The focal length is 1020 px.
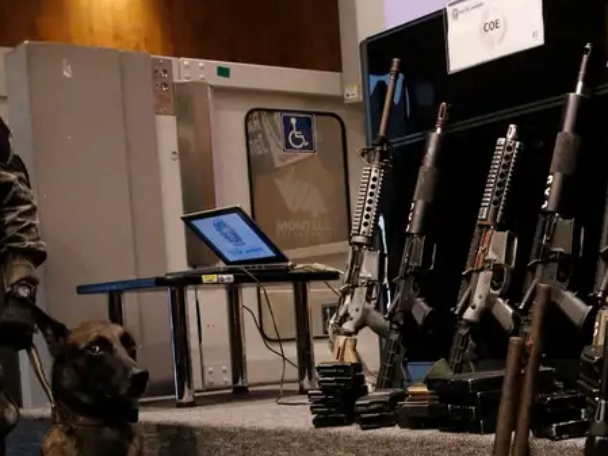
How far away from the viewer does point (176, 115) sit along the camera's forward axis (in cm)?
422

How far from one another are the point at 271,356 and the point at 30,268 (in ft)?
5.39

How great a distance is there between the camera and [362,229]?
130 inches

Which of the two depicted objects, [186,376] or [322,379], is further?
[186,376]

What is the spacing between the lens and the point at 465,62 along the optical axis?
10.5 feet

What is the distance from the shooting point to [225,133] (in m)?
4.35

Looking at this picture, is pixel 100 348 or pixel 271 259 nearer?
pixel 100 348

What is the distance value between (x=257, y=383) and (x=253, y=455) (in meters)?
1.45

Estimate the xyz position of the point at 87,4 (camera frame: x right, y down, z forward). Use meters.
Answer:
(-1.08, -1.14, 5.49)

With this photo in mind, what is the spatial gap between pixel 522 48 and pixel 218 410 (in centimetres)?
141

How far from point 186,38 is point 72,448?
3.77m

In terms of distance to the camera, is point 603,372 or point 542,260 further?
point 542,260

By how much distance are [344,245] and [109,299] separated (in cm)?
139

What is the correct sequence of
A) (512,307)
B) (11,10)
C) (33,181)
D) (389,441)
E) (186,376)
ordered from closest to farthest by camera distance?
1. (389,441)
2. (512,307)
3. (186,376)
4. (33,181)
5. (11,10)

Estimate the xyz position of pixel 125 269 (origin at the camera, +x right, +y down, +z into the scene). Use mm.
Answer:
(-661, 161, 3985)

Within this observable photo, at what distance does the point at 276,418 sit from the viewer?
8.86 feet

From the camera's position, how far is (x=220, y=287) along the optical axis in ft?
12.2

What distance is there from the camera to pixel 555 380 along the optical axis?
2.03 metres

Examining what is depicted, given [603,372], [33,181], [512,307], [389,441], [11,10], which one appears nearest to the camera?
[603,372]

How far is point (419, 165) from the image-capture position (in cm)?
368

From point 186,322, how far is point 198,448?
0.66 metres

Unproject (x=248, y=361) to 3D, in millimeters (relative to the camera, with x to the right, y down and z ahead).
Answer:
(-218, 543, 4182)

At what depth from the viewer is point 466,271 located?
2873 millimetres
